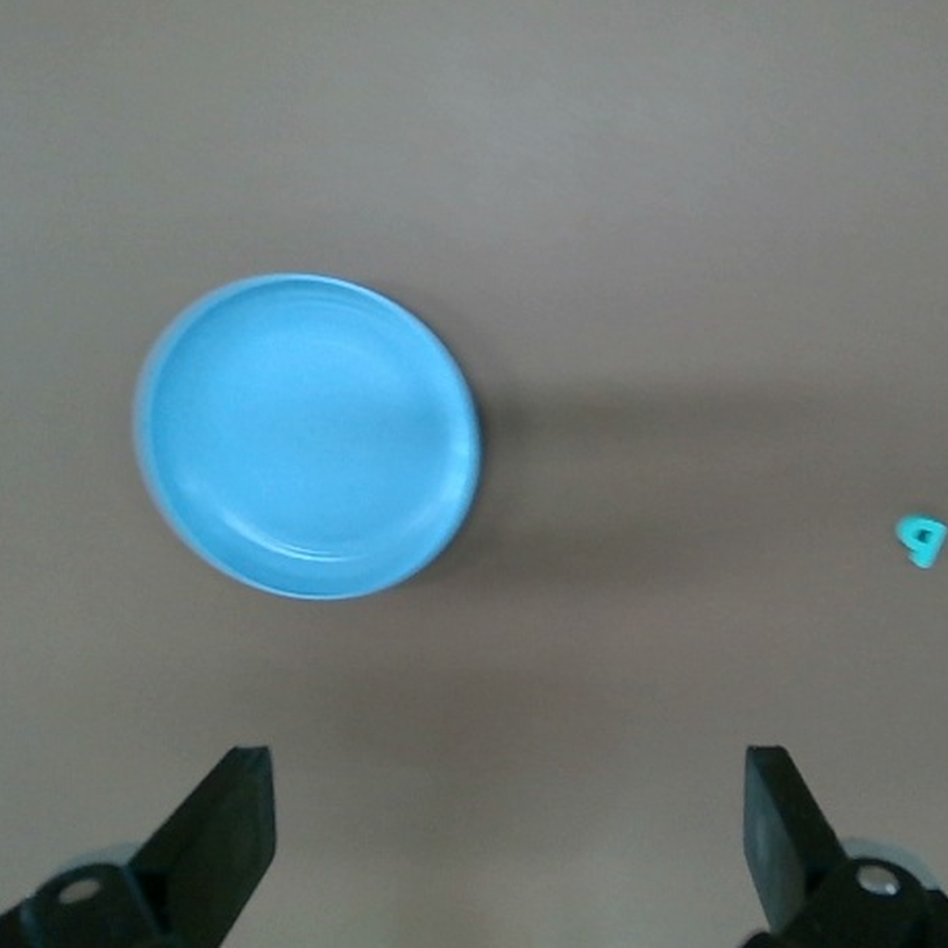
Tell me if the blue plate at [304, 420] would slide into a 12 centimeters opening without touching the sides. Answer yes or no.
No.
